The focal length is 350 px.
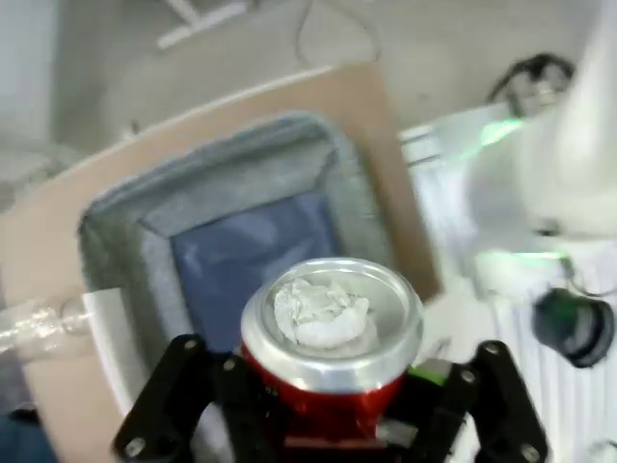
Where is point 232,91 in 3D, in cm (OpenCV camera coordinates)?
(-29.8, -56.9, 127.0)

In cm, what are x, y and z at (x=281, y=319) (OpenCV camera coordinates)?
(-0.7, 2.3, 9.3)

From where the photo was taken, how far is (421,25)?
1.141m

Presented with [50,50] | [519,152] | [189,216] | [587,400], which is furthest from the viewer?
[50,50]

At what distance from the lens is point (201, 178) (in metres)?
0.271

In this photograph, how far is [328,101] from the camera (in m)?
0.303

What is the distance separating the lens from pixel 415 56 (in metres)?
1.146

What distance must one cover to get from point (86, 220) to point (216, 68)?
1.259m

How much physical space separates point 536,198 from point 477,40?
1.232m

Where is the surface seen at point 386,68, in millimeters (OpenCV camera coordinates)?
(284, -619, 1165)

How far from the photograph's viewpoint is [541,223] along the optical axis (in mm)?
244

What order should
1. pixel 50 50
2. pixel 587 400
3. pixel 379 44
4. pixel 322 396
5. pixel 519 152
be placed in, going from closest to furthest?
pixel 322 396 → pixel 519 152 → pixel 587 400 → pixel 379 44 → pixel 50 50

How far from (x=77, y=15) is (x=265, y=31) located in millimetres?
1354

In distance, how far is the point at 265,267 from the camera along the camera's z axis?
1.001 ft

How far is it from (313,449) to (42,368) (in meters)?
0.507

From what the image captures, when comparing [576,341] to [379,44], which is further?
[379,44]

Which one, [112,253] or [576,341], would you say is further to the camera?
[576,341]

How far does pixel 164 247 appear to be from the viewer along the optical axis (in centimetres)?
31.5

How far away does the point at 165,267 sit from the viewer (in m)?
0.315

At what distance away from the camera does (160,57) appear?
1.342 metres

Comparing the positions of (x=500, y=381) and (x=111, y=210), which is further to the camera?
(x=111, y=210)

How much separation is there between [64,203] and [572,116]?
51.2cm

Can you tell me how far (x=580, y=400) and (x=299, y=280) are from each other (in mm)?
540
